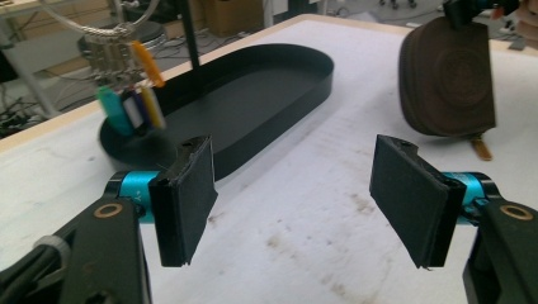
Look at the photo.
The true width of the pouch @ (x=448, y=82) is 8.5 cm.
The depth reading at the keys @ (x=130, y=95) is 25.5 cm.
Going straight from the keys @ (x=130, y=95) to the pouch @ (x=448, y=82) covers 29.0 cm.
